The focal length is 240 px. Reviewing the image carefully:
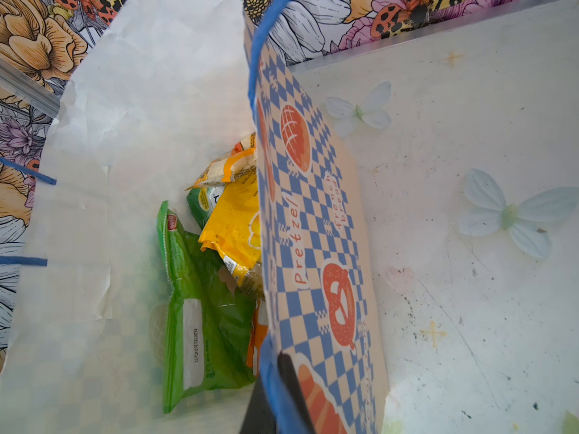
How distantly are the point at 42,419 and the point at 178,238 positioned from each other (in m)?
0.143

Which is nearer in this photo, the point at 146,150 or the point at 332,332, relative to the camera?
the point at 332,332

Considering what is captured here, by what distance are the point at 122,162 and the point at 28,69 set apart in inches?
24.86

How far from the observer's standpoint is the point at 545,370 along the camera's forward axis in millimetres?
248

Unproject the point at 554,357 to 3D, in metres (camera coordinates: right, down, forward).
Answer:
(0.262, 0.130, 0.249)

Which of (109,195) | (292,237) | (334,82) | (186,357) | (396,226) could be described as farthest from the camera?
(334,82)

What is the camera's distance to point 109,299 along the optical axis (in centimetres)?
18.1

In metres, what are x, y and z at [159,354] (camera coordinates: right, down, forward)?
(-0.107, 0.106, 0.189)

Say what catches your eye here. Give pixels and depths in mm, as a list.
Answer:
- green packet (206, 319): 221 mm

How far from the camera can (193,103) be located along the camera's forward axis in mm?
228

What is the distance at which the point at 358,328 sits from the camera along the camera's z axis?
197 mm

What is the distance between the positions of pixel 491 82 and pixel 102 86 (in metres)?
0.465

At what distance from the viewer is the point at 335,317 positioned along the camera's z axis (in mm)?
155

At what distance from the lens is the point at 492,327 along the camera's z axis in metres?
0.271

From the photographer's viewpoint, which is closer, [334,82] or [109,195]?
[109,195]

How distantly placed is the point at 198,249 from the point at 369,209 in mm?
237

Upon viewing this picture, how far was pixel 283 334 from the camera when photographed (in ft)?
0.322

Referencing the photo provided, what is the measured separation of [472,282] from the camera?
290mm
